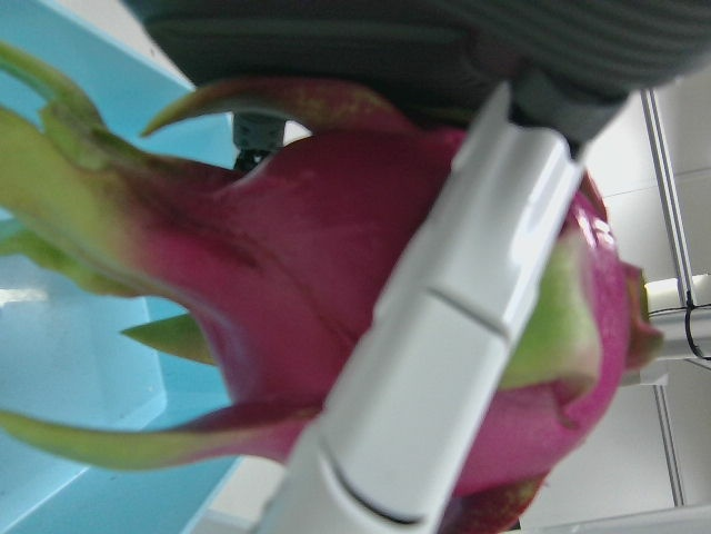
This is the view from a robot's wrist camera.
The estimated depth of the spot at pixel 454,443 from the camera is 6.5 centimetres.
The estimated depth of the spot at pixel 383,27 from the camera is 8.2 centimetres.
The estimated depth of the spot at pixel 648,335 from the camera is 11.7 centimetres.
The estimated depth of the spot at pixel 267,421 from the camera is 10.0 centimetres.
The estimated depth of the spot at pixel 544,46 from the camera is 6.8 centimetres.
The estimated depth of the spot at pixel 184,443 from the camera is 10.3 centimetres.
